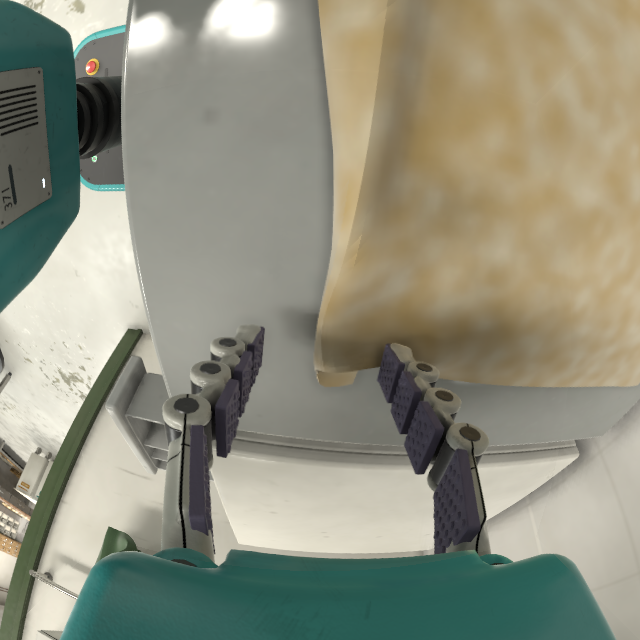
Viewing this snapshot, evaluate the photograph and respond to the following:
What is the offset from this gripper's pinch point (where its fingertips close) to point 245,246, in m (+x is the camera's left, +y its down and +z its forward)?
(0.042, -0.063, 0.019)

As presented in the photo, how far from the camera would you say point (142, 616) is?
0.022 metres

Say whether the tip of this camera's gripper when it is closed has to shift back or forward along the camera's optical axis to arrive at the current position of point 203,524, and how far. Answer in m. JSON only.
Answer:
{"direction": "back", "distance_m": 0.094}

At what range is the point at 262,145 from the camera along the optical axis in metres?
0.133

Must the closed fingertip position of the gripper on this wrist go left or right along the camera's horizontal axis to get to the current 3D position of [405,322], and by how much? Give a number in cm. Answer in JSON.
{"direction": "right", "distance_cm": 4.8}

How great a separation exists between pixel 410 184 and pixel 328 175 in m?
0.039

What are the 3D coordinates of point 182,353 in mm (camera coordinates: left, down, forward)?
(102, 25, 222)

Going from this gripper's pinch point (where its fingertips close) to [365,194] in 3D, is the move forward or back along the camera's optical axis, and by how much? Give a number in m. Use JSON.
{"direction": "back", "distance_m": 0.028}

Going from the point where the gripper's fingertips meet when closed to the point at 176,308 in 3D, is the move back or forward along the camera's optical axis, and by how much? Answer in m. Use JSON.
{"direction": "forward", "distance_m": 0.047}

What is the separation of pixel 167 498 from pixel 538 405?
1.056ft

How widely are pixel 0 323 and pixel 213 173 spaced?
2.466 metres

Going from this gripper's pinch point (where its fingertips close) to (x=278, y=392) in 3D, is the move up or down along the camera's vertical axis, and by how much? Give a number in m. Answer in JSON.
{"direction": "down", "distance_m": 0.033}

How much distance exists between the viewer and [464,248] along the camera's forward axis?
0.161 m

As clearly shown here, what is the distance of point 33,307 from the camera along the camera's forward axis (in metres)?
1.299

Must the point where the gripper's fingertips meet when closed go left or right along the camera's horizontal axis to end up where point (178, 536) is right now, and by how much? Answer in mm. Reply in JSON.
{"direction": "left", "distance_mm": 32}

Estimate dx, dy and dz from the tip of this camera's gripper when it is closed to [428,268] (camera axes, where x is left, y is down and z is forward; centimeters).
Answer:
(-5.8, -5.2, 1.9)

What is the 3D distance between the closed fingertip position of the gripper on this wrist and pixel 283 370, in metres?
0.086

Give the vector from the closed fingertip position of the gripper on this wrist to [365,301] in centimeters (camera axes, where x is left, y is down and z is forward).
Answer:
(-2.1, -3.3, 1.5)

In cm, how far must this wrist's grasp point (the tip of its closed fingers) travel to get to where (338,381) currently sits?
8.2

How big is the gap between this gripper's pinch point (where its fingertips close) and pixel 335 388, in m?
0.096
